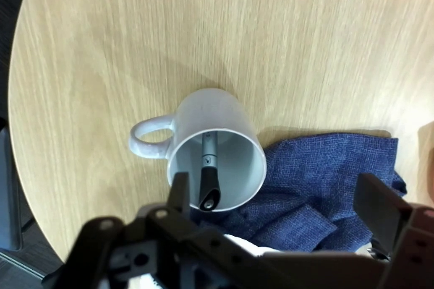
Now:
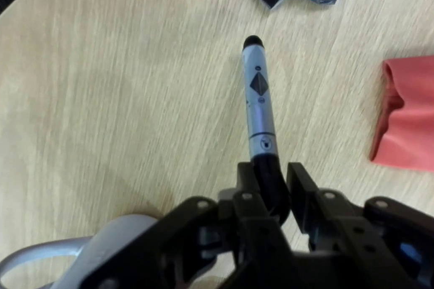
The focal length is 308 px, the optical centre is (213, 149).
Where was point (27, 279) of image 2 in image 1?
[127, 173]
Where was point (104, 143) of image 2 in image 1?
[160, 40]
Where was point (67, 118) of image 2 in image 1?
[124, 26]
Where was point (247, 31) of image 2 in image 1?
out of view
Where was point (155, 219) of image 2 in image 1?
[216, 91]
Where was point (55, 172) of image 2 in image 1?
[126, 77]
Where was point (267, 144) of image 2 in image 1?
moved
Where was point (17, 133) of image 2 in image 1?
[87, 52]
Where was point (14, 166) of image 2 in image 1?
[92, 82]
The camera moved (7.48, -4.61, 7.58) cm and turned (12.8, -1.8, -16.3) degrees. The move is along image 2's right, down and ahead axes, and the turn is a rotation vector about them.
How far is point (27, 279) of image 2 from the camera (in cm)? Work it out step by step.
Match in image 1: (127, 173)
Lens distortion: small
With the camera's turn undone = (127, 173) rotated by (-12.8, 1.8, 16.3) degrees = (121, 218)
Parallax in x = 121 - 27 = 94 px
Pixels from centre = 121 - 213 = -92 px
Depth = (focal length * move right - pixels from centre * move ahead) / parallax = (308 * 7.48 - (-92) * 7.58) / 94 = (2303.84 - (-697.36)) / 94 = 3001.2 / 94 = 31.9 cm
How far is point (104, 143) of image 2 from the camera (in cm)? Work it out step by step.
Match in image 1: (160, 40)
Lens distortion: small
With the camera's turn undone = (160, 40) rotated by (-12.8, 1.8, 16.3) degrees = (194, 104)
Parallax in x = 194 - 104 = 90 px
Pixels from centre = 194 - 213 = -19 px
Depth = (focal length * move right - pixels from centre * move ahead) / parallax = (308 * 7.48 - (-19) * 7.58) / 90 = (2303.84 - (-144.02)) / 90 = 2447.86 / 90 = 27.2 cm
